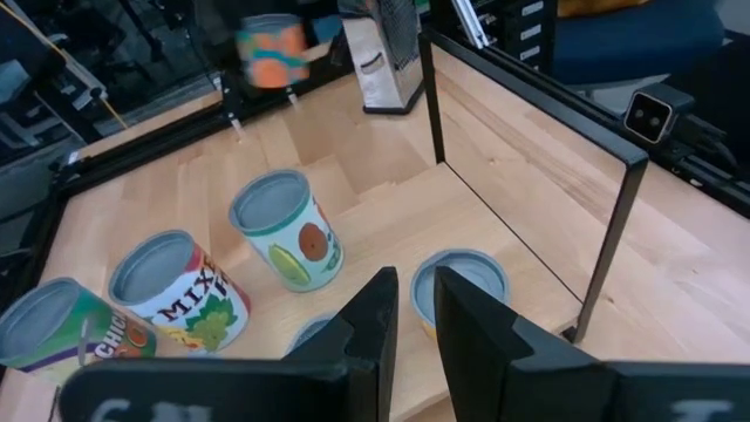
Taking its longest dimension, the can located at (170, 285) measures about 4.0 inches.
